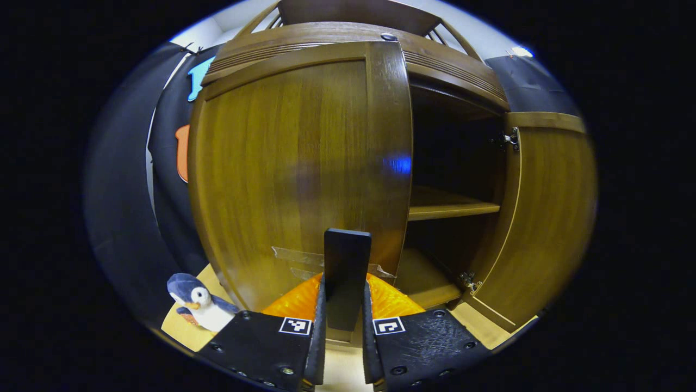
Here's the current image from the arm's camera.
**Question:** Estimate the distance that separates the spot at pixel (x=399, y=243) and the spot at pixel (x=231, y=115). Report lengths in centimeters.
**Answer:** Roughly 21.5 centimeters in a straight line.

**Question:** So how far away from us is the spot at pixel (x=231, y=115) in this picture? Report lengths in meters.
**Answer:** About 0.125 meters from the camera.

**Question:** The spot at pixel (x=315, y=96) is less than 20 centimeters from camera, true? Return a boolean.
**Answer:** True

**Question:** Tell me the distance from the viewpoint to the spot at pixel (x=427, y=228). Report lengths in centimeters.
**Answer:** It's about 55.7 centimeters away.

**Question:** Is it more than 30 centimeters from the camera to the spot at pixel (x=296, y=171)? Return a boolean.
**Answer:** False

